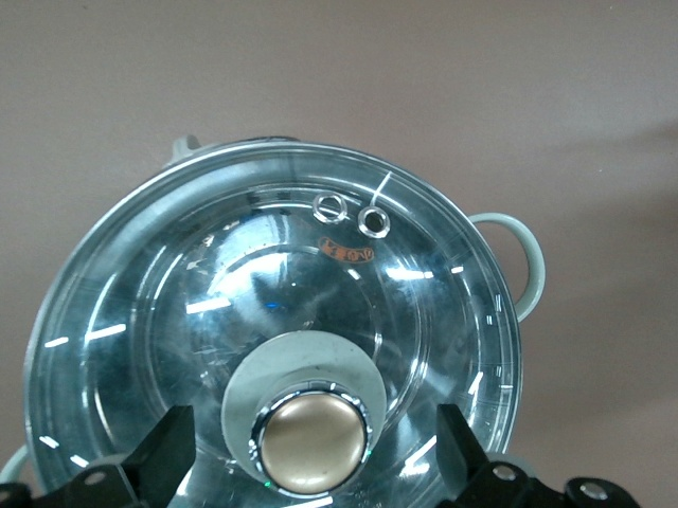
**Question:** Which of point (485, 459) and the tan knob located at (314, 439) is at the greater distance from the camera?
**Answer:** The tan knob located at (314, 439)

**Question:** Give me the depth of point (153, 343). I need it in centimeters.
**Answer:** 21.7 centimeters

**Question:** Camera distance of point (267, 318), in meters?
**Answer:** 0.222 meters

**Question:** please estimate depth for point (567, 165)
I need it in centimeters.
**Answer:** 37.9 centimeters

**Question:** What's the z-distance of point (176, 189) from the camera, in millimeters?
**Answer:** 190 millimeters

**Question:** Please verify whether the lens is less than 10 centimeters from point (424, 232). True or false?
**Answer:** False

